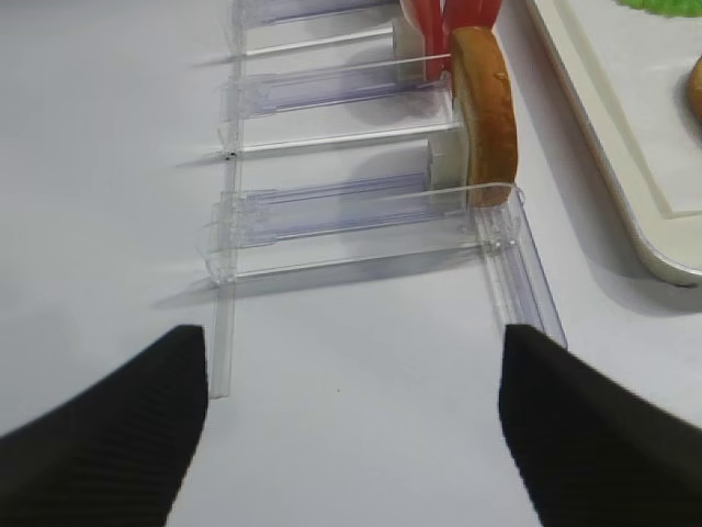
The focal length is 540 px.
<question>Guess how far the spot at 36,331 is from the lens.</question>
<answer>0.32 meters</answer>
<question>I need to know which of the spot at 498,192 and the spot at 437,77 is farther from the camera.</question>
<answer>the spot at 437,77</answer>
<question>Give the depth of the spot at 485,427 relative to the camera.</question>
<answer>0.26 meters</answer>
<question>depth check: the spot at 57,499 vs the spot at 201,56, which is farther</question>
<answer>the spot at 201,56</answer>
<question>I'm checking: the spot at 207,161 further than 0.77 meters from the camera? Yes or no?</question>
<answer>no</answer>
